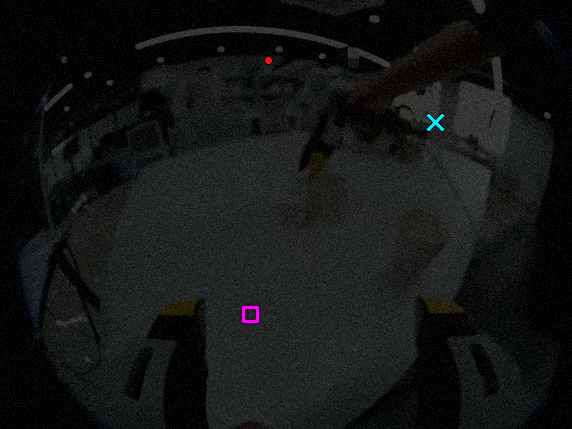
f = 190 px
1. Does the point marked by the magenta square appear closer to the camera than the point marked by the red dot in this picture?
yes
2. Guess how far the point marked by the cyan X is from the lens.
Around 3.645 meters.
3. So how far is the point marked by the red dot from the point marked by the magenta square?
Roughly 5.682 meters in a straight line.
